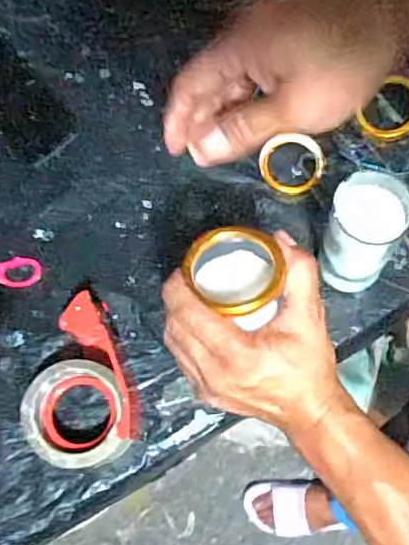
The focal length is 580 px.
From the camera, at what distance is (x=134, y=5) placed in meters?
0.71

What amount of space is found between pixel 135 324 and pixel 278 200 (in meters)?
0.20

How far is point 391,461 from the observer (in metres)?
0.35

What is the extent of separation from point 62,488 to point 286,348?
30.9 centimetres

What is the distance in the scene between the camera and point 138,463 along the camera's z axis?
1.810 ft

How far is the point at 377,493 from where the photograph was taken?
1.117 ft

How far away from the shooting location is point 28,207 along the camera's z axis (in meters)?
0.65

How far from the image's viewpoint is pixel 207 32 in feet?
2.24

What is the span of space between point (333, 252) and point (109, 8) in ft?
1.24

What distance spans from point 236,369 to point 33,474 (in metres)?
0.31

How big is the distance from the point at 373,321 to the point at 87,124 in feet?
1.25

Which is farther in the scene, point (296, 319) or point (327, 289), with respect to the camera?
point (327, 289)

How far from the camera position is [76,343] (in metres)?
0.59

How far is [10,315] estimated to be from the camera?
23.96 inches

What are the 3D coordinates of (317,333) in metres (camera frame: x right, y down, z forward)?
(0.077, 0.042, 0.382)

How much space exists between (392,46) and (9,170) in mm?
466

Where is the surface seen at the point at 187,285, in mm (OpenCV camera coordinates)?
(-10, 10, 373)

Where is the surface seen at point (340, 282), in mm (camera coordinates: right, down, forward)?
(144, 13, 604)

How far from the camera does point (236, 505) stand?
1.18 meters
